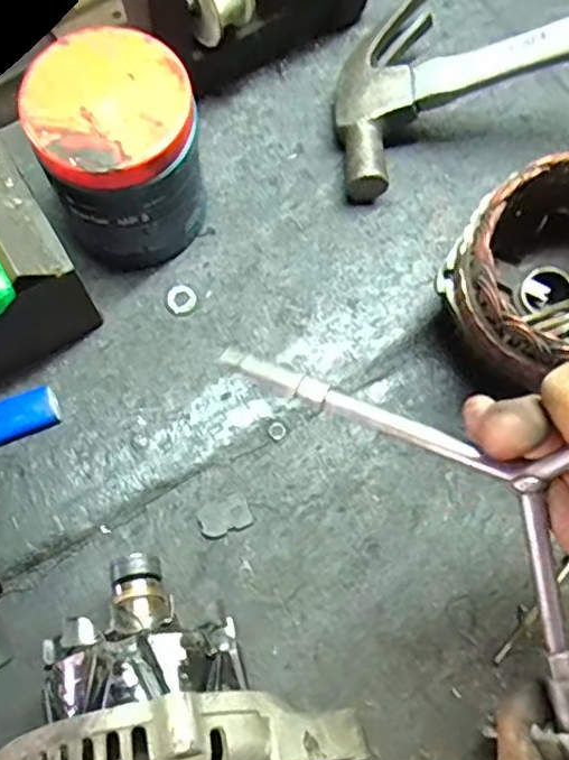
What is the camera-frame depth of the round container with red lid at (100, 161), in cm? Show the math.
Edges: (111, 25), (111, 268)
Actual span parallel to the image plane ≈ 14.4 cm
Span in the image = 268 − 25 = 243 px
Focal length ≈ 670 px
Distance = focal length × actual span / span in the image = 670 × 14.4 / 243 = 39.7 cm
